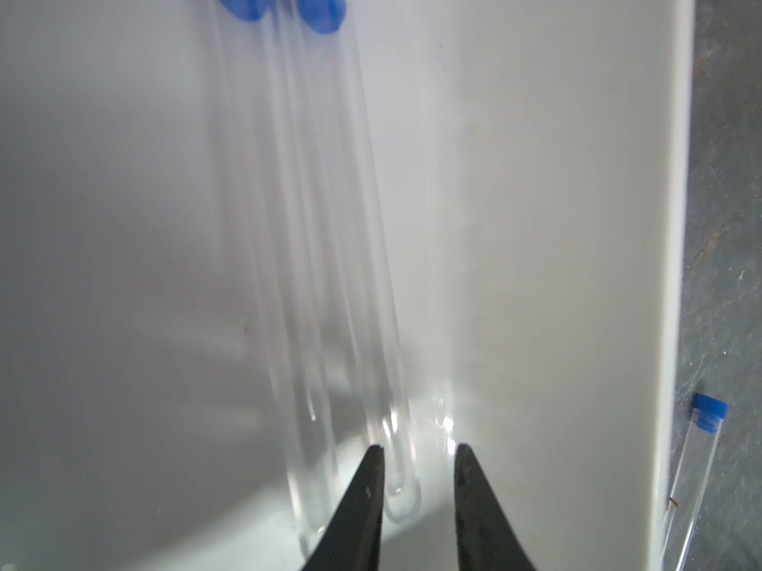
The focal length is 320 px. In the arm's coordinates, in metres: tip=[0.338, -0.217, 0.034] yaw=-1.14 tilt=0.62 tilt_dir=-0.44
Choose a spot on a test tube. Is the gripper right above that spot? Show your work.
Test tube: at (710, 411)
Spot straight below the gripper: (392, 436)
Offset right in the image ≈ 0.223 m
Offset up in the image ≈ -0.040 m, ignoring height (the point only appears above the landing spot because of the viewpoint)
Image right, in the arm's axes = (cos(yaw), sin(yaw)) = (cos(-1.14), sin(-1.14)) = (0.418, -0.909)
Image up, in the arm's axes = (-sin(yaw), cos(yaw)) = (0.909, 0.418)
Move = offset right · image right + offset up · image up = 0.223 · (0.418, -0.909) + (-0.040) · (0.909, 0.418) = (0.057, -0.219) m
Target = tip + move = (0.338, -0.217) + (0.057, -0.219) = (0.395, -0.436) m
Length of the move = √(0.057² + (-0.219)²) = 0.226 m
Lined up (within 0.02 m)? 0.226 ≥ 0.02, so no
